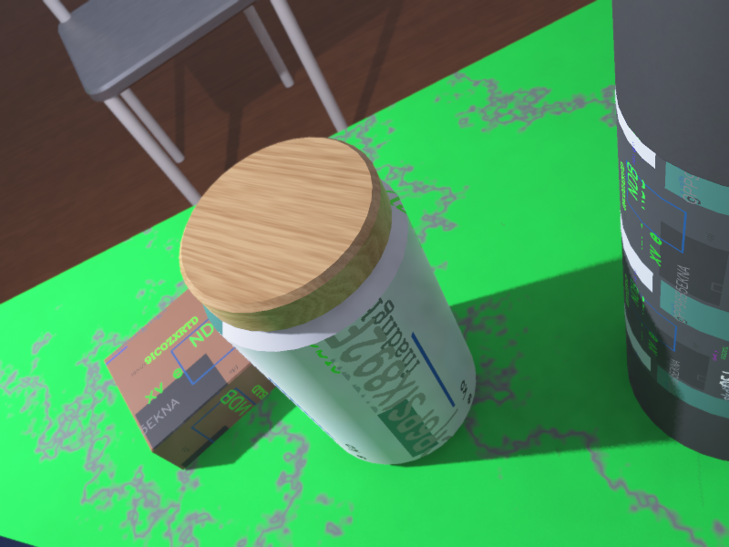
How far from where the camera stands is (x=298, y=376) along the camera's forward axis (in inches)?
7.90

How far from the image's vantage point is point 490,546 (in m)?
0.240

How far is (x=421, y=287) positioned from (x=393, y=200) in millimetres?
30

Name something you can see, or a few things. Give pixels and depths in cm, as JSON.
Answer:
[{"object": "box", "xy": [184, 381], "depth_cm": 30.4}]

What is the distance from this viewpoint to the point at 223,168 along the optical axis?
5.466 feet

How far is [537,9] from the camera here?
158.6cm

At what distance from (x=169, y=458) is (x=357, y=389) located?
0.136m

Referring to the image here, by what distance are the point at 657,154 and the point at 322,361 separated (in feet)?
0.361

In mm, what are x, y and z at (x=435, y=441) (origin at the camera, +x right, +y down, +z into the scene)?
(29, 70, 258)

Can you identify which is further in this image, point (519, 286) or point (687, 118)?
point (519, 286)

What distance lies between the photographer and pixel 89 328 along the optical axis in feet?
1.287

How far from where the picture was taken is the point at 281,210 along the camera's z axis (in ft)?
0.631

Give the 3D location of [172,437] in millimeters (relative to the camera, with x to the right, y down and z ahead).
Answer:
(-90, 77, 291)

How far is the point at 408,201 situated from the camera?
1.179ft

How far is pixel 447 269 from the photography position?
0.322 m

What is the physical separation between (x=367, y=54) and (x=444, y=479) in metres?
1.631

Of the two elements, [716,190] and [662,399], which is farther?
[662,399]

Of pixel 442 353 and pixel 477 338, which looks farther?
pixel 477 338
